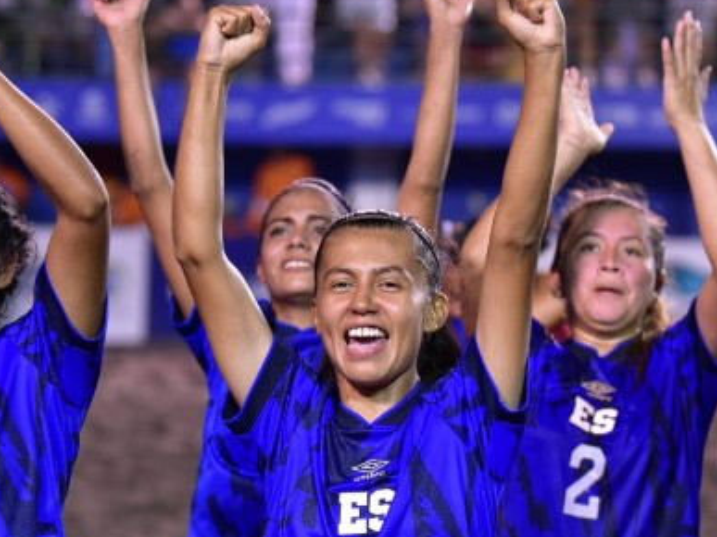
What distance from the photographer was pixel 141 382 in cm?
1325

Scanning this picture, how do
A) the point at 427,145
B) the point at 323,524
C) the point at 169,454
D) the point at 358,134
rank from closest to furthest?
the point at 323,524 → the point at 427,145 → the point at 169,454 → the point at 358,134

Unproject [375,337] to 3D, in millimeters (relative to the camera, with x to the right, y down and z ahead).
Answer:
(32, 135, 3665)

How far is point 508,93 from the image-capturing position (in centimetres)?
1484

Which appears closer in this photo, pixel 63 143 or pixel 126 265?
pixel 63 143

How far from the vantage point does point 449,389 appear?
147 inches

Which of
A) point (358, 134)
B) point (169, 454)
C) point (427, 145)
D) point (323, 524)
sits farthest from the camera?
point (358, 134)

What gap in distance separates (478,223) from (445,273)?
382 millimetres

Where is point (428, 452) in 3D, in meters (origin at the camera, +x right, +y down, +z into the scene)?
(0.14, 0.36, 3.65)

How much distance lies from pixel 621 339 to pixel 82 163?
4.71 ft

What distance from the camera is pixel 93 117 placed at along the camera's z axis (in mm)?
15594

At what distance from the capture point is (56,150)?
3840mm

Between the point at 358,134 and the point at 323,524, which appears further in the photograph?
the point at 358,134

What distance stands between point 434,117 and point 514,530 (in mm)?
996

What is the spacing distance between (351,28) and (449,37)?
11182 millimetres

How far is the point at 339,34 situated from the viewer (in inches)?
612

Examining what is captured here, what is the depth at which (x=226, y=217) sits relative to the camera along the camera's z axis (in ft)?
51.2

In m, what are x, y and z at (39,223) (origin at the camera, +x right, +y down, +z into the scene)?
(-2.79, -0.40, 16.56)

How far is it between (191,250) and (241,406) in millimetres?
335

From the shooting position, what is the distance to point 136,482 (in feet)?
33.2

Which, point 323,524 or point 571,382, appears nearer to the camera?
point 323,524

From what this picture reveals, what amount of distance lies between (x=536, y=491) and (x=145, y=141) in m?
1.24

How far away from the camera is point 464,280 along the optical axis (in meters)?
4.45
